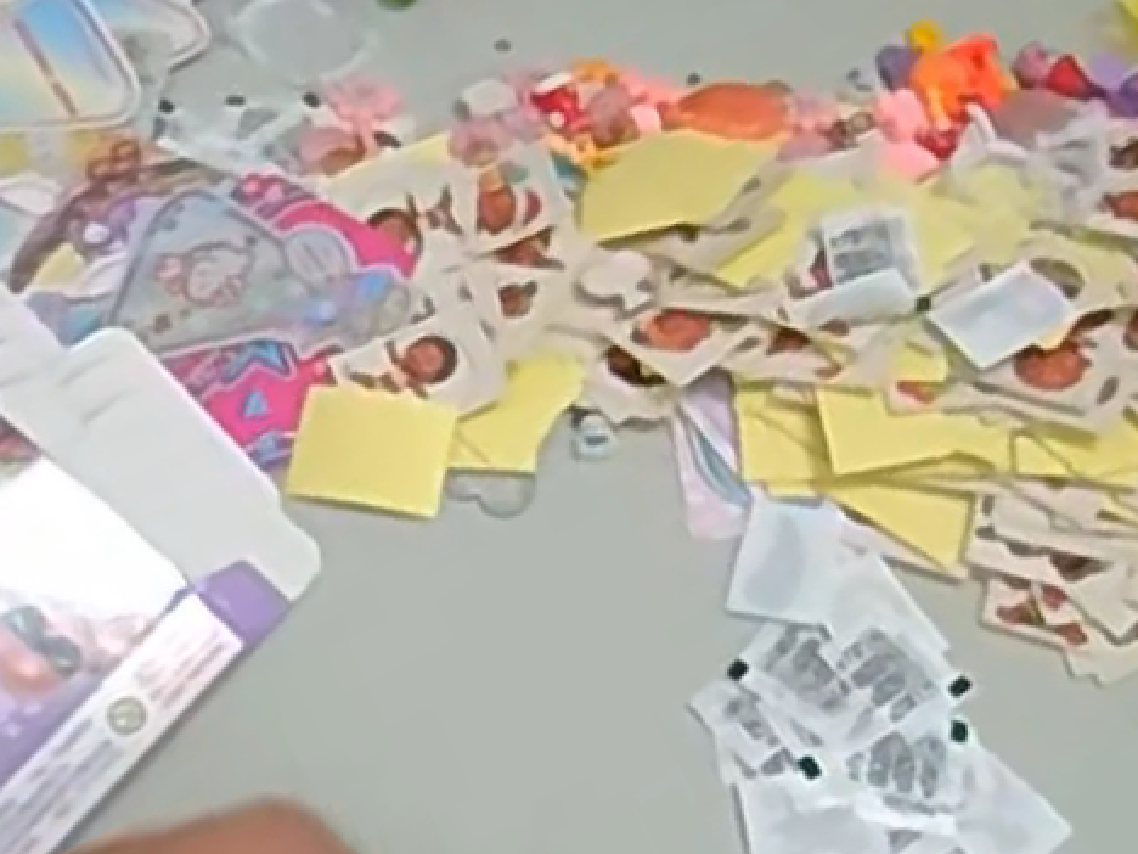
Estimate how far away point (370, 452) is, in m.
0.45
